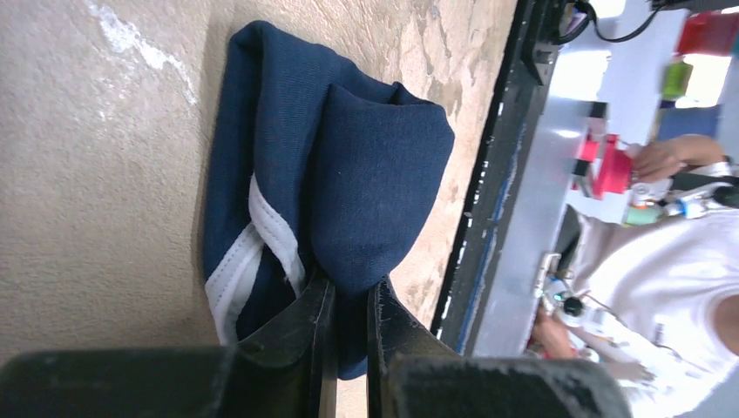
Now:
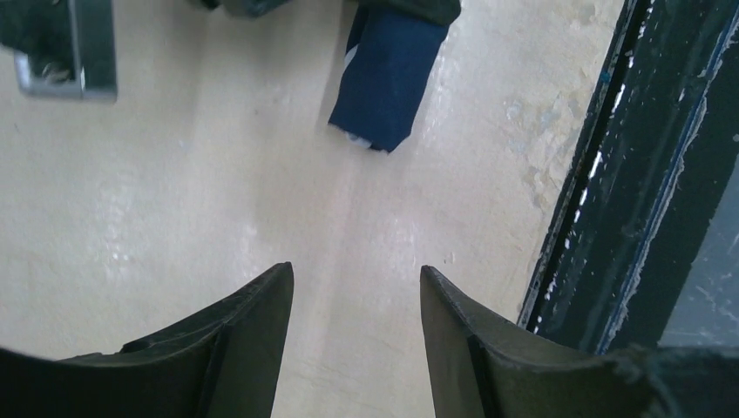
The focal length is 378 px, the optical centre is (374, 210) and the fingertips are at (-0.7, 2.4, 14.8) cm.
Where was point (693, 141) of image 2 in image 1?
[486, 265]
